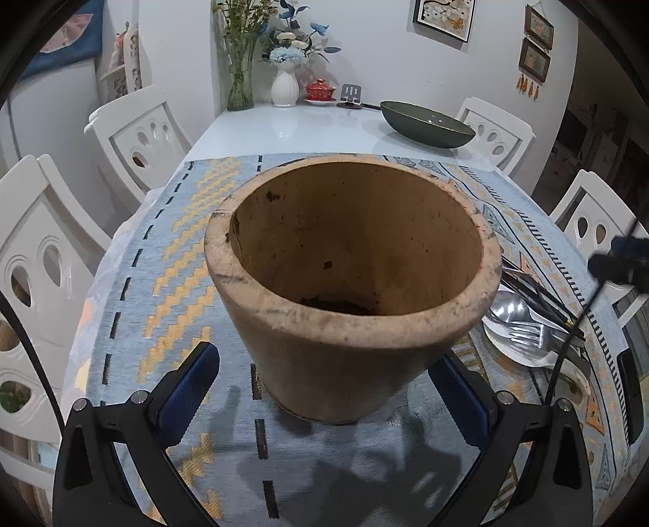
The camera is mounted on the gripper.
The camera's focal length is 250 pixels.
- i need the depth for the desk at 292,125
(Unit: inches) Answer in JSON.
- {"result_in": 21.5}
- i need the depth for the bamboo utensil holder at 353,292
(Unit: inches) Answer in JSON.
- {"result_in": 6.3}
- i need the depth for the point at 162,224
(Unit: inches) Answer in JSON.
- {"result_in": 9.7}
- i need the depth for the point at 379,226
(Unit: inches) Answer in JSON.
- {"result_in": 4.7}
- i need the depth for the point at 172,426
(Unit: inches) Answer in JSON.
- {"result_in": 2.4}
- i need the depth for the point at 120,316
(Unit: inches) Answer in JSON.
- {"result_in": 6.4}
